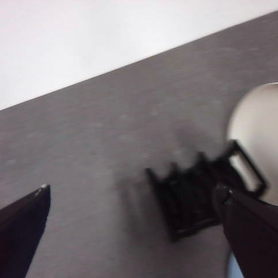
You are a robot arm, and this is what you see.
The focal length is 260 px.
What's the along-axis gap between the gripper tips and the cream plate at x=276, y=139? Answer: 31.3 centimeters along the approach axis.
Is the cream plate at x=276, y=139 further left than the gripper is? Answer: no
